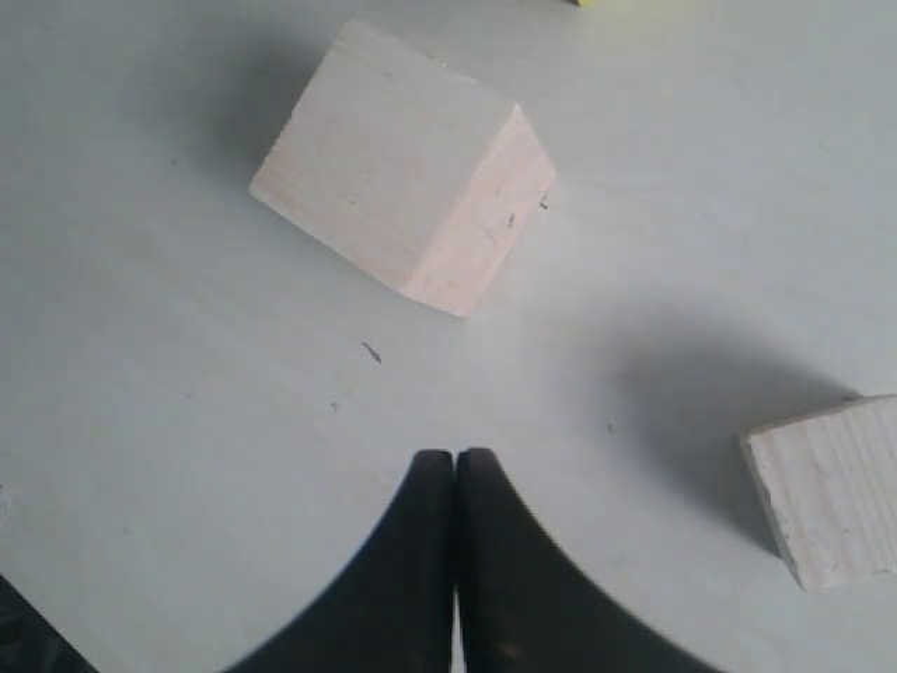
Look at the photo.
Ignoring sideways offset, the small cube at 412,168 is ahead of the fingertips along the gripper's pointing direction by 15.2 centimeters.
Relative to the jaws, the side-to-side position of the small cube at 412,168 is 1.2 centimeters to the left.
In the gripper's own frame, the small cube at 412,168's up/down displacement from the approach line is 3.4 centimeters up.
